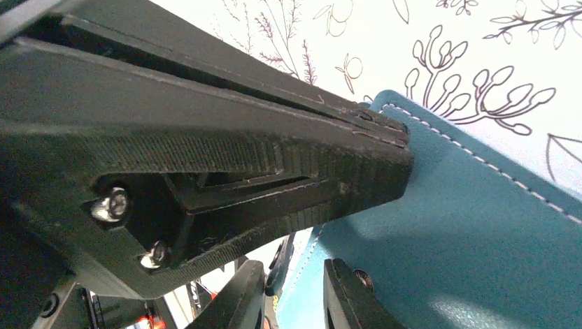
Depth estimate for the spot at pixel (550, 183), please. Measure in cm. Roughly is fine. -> 6cm
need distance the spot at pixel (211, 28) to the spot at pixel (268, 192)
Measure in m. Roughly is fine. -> 0.13m
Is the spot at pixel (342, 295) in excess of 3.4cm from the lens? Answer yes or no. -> yes
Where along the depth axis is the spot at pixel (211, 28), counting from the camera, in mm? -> 172mm
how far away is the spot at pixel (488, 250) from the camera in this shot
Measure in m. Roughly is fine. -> 0.07m
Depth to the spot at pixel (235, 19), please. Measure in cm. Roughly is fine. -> 15cm
